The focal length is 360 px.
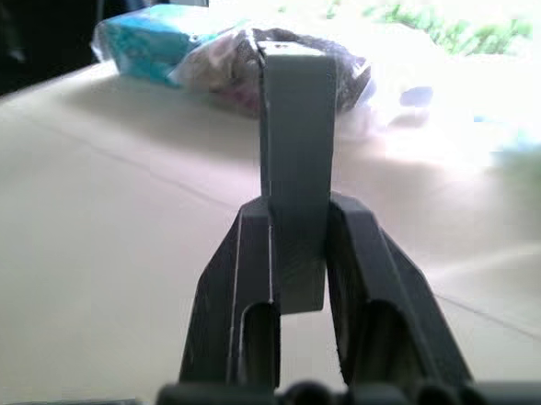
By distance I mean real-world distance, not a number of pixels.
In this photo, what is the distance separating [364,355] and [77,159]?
462 millimetres

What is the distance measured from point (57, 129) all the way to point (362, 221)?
545mm

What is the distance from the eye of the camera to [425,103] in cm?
44.7

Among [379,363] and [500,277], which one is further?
[500,277]

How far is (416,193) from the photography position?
36.2 cm

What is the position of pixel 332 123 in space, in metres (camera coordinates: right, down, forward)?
(0.015, -0.019, 0.085)

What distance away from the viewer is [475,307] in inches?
10.09

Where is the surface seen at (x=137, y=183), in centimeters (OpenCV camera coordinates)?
(-15.1, -2.2, 40.3)

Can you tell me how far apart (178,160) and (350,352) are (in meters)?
0.39

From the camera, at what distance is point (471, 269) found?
0.28 meters

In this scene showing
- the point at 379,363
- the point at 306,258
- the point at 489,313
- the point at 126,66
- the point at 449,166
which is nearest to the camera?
the point at 379,363

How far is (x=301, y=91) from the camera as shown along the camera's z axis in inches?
3.25

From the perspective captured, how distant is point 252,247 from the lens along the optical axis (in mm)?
72

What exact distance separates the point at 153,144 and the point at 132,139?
0.111 ft

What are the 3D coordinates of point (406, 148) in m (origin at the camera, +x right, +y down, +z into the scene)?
(0.159, -0.064, 0.418)

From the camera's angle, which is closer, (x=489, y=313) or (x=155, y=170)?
(x=489, y=313)

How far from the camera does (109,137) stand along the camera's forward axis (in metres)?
0.48

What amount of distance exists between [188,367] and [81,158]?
1.476 ft

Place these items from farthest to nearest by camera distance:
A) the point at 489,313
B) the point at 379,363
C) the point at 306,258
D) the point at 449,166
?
the point at 449,166 → the point at 489,313 → the point at 306,258 → the point at 379,363

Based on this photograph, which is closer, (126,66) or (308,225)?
(308,225)

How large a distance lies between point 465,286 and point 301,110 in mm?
249

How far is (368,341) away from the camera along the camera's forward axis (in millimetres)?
66

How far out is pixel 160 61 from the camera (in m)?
0.55
